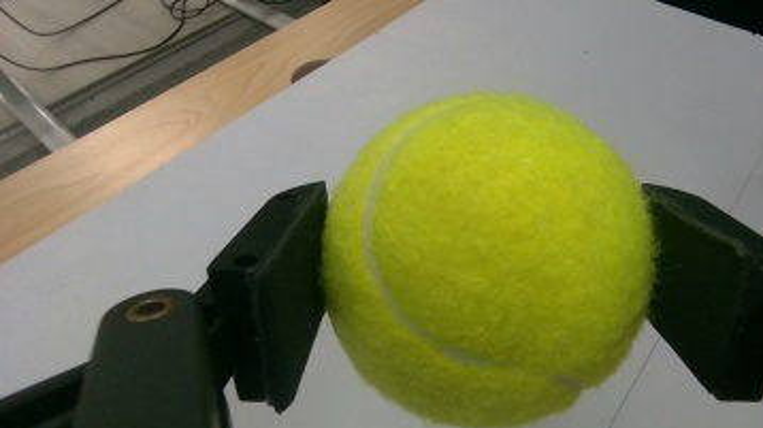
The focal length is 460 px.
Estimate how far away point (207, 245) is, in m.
0.258
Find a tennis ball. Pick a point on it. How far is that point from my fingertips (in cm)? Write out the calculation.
Where the fingertips would meet: at (471, 235), depth ≈ 10.8 cm
Tennis ball: at (491, 248), depth ≈ 8.2 cm
Ahead = object depth − fingertip depth = 8.2 − 10.8 = -2.6 cm
Right of the fingertips ≈ 0.2 cm
Down from the fingertips ≈ 0.3 cm
Straight-line distance = √(ahead² + right² + down²) = √((-2.6)² + 0.2² + 0.3²) = 2.6 cm
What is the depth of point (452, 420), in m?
0.092
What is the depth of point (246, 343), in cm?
7.8
